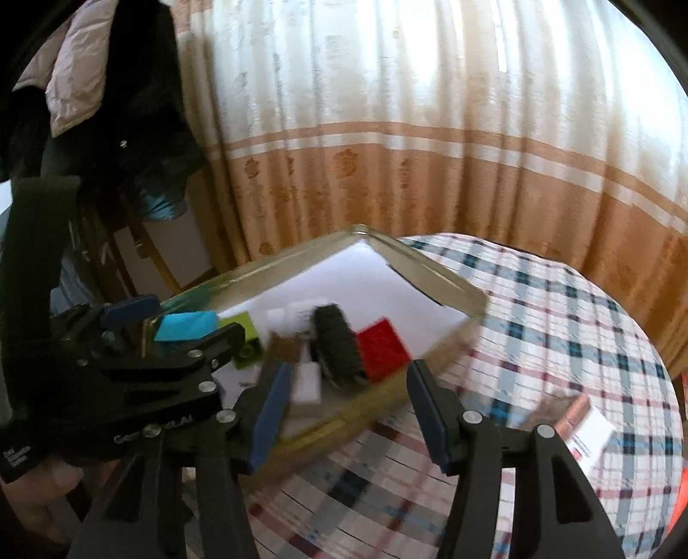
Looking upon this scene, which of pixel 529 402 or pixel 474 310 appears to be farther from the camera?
pixel 474 310

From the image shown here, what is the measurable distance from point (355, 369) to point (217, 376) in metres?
0.13

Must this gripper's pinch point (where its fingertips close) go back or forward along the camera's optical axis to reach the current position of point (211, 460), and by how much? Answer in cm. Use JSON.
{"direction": "back", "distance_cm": 7.6}

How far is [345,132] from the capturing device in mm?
599

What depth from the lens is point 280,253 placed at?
28.8 centimetres

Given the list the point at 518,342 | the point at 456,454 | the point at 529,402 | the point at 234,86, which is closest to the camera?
the point at 456,454

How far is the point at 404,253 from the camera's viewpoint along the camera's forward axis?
0.29m

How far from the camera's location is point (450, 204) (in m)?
0.54

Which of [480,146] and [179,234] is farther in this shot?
[179,234]

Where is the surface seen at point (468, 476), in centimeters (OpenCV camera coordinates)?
(3.1, 4.6, 5.0)

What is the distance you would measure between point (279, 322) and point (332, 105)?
23.63 inches

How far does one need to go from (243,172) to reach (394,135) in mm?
609

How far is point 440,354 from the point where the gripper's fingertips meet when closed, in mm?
89

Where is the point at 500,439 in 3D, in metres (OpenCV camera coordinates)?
(0.046, 0.043, 0.060)

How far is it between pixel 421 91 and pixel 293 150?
404mm

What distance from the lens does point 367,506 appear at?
13.5cm

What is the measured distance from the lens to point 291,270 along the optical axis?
1.009ft

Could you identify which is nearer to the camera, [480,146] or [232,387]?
[232,387]

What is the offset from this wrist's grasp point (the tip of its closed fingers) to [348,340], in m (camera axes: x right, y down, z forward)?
(0.000, -0.005, 0.059)

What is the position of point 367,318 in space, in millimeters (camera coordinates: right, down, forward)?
(21, 22, 265)

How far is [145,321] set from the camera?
0.21 metres

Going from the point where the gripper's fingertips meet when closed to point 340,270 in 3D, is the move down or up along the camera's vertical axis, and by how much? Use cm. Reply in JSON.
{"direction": "up", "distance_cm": 6.8}

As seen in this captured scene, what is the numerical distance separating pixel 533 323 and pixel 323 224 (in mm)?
707

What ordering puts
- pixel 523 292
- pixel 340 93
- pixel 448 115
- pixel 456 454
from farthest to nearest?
1. pixel 340 93
2. pixel 448 115
3. pixel 523 292
4. pixel 456 454

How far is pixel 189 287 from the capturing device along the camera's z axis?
128.5 cm

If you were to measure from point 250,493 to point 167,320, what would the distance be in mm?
180

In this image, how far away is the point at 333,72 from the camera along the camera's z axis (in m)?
0.48
